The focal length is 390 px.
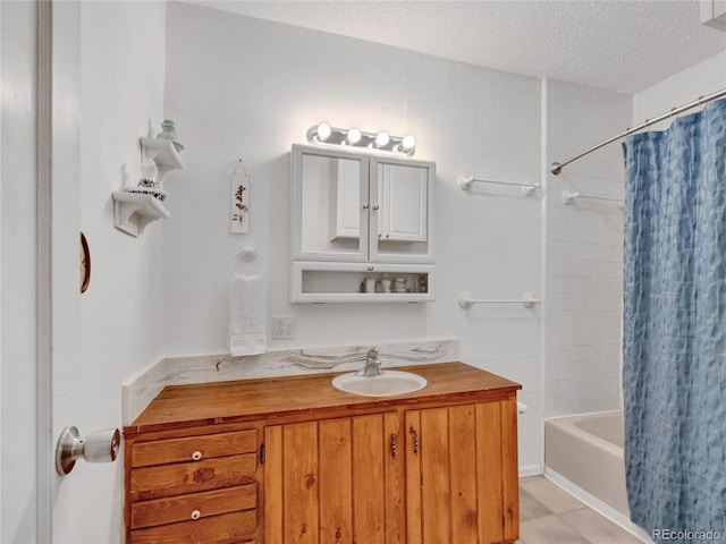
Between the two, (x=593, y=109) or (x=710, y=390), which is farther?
(x=593, y=109)

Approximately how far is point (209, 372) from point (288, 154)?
1.12 metres

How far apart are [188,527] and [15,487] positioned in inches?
45.1

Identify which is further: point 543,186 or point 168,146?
point 543,186

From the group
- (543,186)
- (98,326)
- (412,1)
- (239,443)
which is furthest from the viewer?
(543,186)

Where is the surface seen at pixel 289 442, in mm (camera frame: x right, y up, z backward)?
(-271, -633, -1462)

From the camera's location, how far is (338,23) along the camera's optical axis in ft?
6.55

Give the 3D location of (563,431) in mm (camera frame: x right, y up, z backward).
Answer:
(1189, -947, -2342)

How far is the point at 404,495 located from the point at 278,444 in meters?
0.57

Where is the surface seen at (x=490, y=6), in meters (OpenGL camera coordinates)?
(0.60, 1.26, -1.87)

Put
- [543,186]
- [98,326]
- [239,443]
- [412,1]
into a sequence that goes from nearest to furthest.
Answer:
[98,326]
[239,443]
[412,1]
[543,186]

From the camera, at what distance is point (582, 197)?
8.36ft

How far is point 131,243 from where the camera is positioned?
1365mm

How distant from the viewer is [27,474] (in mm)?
441

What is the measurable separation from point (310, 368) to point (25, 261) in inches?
64.0

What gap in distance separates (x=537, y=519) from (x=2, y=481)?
2.33 metres

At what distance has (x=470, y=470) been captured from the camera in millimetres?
1694

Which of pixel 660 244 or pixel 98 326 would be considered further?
pixel 660 244

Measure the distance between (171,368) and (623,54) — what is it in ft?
9.63

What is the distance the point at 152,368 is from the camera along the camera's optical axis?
5.15 feet

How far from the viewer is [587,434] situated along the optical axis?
226cm

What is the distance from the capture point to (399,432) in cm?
160

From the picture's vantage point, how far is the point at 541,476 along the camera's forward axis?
2449 millimetres
